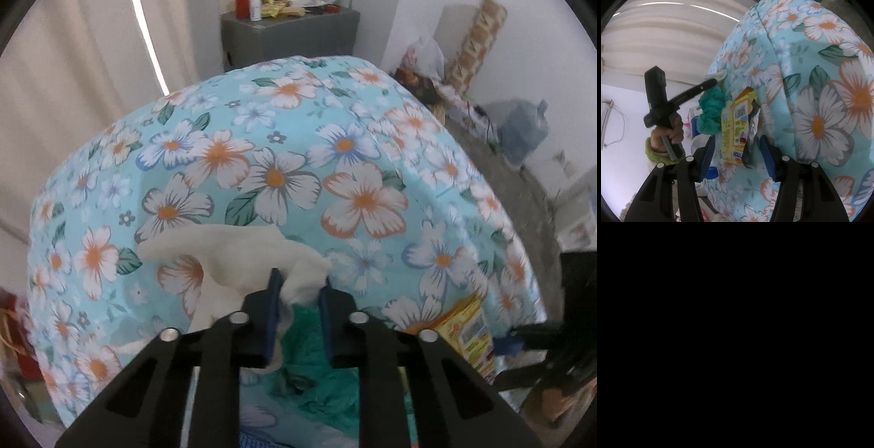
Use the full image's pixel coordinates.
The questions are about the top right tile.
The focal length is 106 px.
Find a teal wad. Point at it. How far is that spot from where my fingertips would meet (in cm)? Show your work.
Where the fingertips would meet: at (737, 142), depth ≈ 12.9 cm
Teal wad: at (710, 113), depth ≈ 21.3 cm
Forward = object depth - fingertip depth = 21.3 - 12.9 = 8.4 cm
Right of the fingertips ≈ -5.5 cm
Down from the fingertips ≈ -3.6 cm
Total distance = √(forward² + right² + down²) = √(8.4² + (-5.5)² + (-3.6)²) = 10.7 cm
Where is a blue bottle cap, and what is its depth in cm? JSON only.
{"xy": [712, 172], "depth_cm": 18.2}
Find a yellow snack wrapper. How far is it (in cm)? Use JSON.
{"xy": [736, 126], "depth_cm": 13.7}
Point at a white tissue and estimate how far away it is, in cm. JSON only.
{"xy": [717, 75], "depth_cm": 28.1}
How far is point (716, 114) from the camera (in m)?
0.21
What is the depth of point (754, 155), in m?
0.12
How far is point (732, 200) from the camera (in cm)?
14.1
